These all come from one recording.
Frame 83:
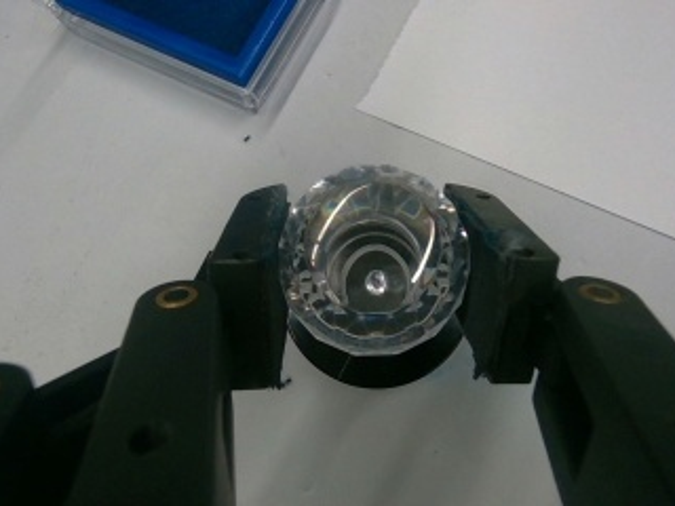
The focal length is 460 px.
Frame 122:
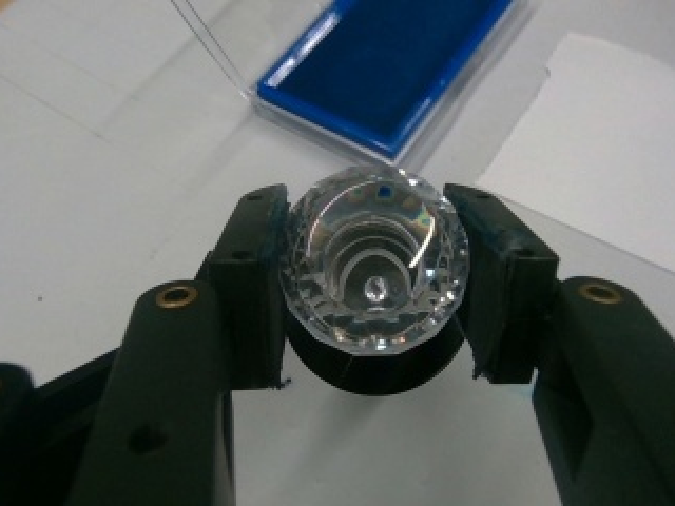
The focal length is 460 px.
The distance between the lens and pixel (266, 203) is 103 millimeters.
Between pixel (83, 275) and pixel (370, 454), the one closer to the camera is pixel (370, 454).
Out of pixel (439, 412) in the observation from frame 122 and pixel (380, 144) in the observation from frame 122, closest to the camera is pixel (439, 412) in the observation from frame 122.
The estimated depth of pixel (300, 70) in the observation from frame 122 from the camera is 230 millimeters.
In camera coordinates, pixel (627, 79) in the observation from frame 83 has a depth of 154 millimeters.
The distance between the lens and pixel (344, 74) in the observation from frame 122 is 226 millimeters.
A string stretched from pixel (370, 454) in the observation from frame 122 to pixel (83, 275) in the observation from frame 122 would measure 152 millimeters.
